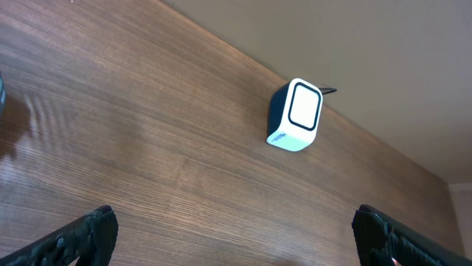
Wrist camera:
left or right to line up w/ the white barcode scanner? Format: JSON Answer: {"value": "right"}
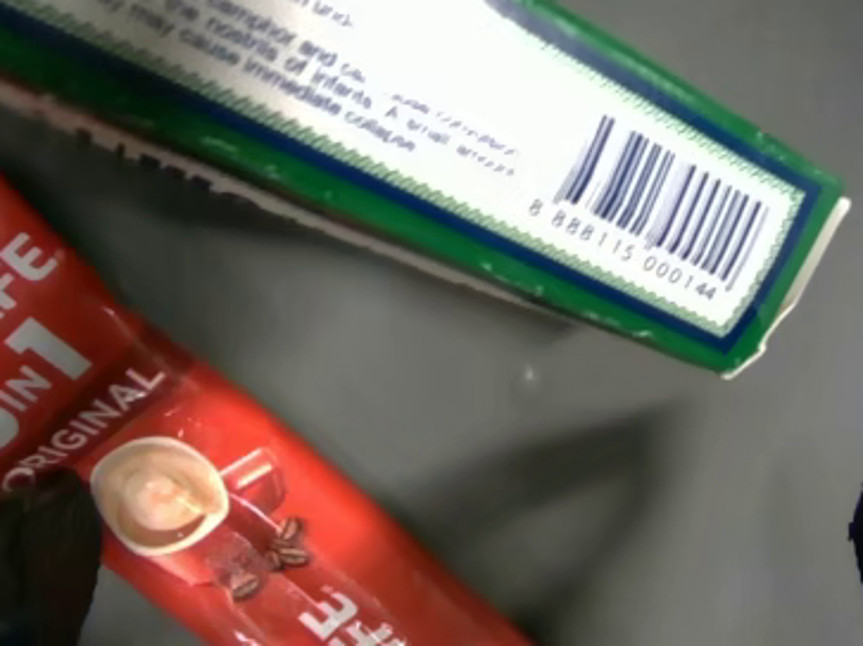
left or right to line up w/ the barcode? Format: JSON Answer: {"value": "right"}
